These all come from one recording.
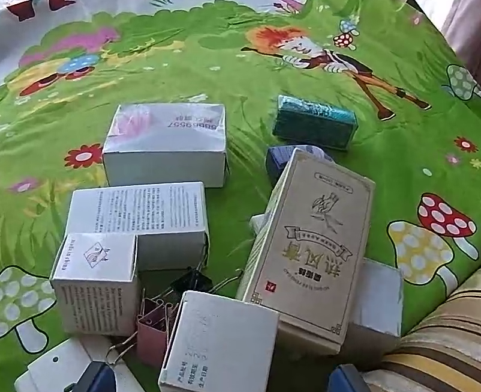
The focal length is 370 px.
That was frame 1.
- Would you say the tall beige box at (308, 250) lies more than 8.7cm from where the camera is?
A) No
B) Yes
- B
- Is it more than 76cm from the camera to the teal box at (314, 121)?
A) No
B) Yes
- A
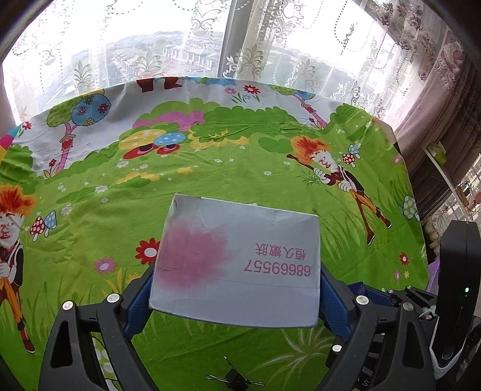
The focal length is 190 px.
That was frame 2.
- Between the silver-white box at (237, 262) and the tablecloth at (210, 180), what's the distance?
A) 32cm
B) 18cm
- B
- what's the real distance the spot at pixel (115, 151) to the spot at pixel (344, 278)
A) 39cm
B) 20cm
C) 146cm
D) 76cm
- A
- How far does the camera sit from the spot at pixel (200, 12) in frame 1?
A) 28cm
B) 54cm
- B
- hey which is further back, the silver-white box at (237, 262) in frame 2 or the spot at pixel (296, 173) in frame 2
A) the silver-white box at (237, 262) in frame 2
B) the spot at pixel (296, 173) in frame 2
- B
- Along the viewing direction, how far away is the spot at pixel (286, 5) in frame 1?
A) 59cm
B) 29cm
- A
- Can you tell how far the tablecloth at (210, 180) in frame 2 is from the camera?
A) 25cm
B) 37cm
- A
